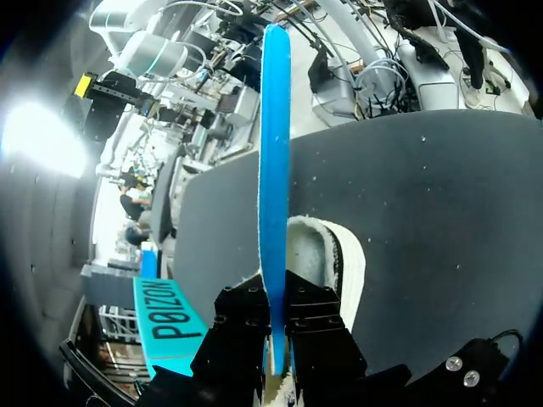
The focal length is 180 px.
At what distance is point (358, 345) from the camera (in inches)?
4.61

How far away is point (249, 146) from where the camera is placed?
1.714 meters

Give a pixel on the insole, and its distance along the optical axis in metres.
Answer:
(273, 170), 0.067 metres

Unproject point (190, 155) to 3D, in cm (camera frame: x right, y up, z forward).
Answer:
(-157.8, 98.0, 291.9)

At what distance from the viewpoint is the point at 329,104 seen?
765 millimetres

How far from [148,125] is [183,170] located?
2.837 feet

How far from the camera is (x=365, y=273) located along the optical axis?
5.34 inches

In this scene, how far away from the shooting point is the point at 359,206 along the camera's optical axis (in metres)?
0.154

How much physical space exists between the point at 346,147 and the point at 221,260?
0.901 ft

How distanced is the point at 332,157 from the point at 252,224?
0.479 ft

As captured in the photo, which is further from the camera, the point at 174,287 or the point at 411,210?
the point at 174,287

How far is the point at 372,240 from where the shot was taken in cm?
13.8

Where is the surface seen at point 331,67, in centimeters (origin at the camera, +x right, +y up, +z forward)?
(31.5, 81.5, 75.6)

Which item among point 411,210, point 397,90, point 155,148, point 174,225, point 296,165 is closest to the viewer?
point 411,210

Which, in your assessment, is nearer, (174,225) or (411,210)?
(411,210)

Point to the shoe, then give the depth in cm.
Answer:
(331, 255), 11.2 cm

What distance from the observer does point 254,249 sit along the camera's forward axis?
9.66 inches

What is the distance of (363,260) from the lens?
13.5 centimetres

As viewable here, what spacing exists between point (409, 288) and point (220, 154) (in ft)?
7.485
